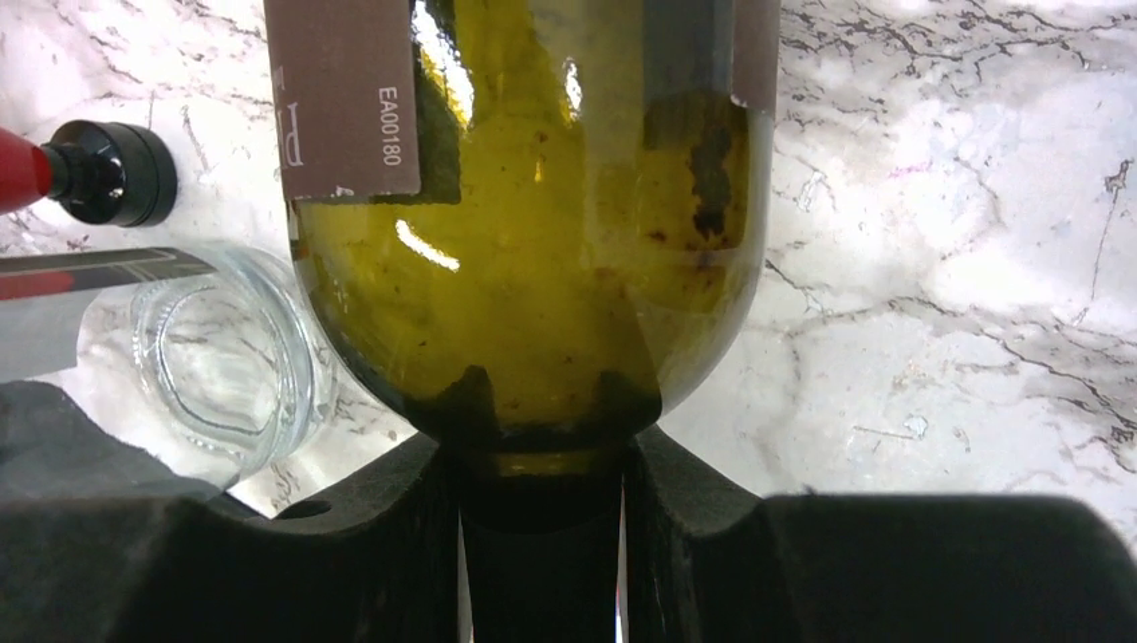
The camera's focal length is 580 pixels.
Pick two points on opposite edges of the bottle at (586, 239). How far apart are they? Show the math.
Physical span ≈ 7.4 cm
Endpoints: (292, 239), (763, 239)
Apparent span = 763 − 292 = 471 px
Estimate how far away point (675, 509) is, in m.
0.071
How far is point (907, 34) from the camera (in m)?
0.159
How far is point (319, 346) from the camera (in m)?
0.226
